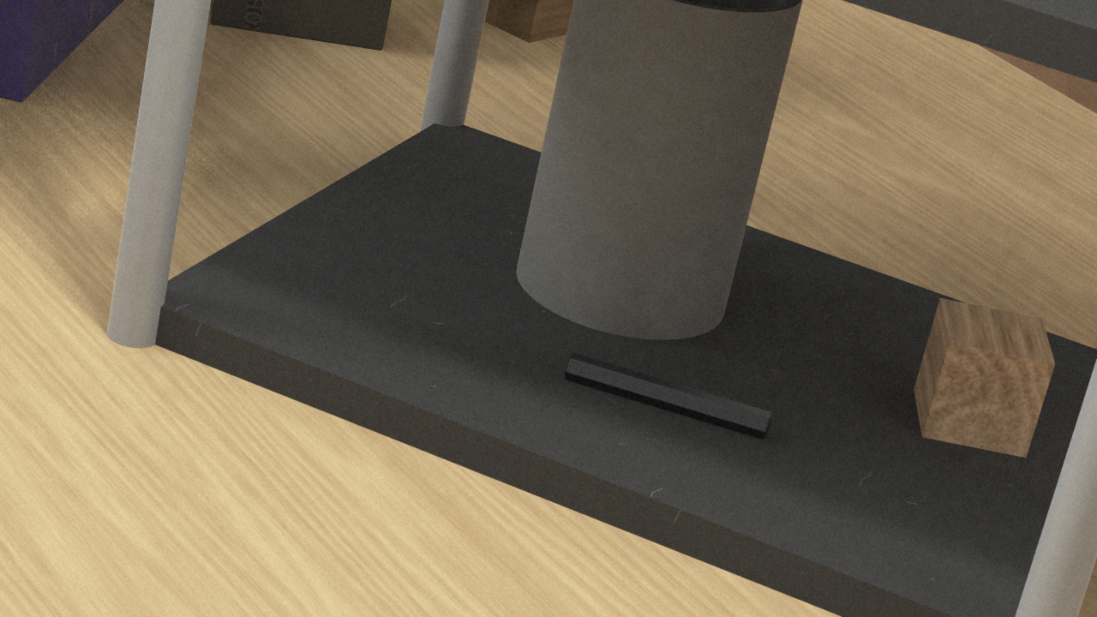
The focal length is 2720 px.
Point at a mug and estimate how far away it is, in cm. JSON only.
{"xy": [653, 161], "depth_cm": 85.1}
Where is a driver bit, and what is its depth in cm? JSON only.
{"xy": [668, 396], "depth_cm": 83.1}
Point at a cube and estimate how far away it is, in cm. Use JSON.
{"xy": [983, 378], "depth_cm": 84.3}
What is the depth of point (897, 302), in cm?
94.6
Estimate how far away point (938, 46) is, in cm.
125.8
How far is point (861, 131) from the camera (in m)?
1.134
